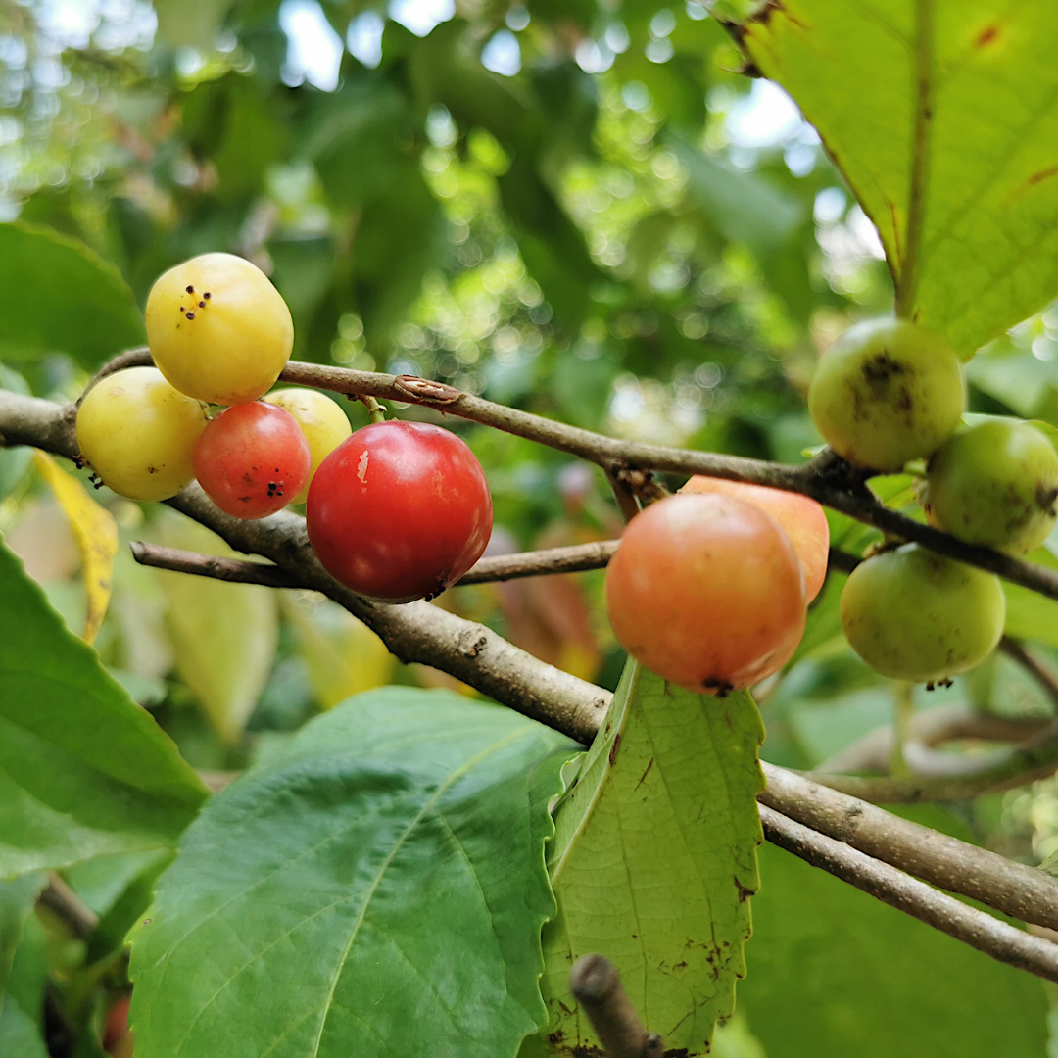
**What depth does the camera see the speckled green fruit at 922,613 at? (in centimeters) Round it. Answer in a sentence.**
The speckled green fruit at 922,613 is at a depth of 14 cm.

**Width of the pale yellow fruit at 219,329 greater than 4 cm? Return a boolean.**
False

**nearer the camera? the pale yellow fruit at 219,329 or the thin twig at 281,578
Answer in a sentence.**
Checking the pale yellow fruit at 219,329 against the thin twig at 281,578, the one with less depth is the pale yellow fruit.

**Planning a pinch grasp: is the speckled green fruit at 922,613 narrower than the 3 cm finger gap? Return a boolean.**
True

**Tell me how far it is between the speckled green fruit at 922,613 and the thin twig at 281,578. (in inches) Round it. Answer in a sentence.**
The direct distance between the speckled green fruit at 922,613 and the thin twig at 281,578 works out to 3 in.

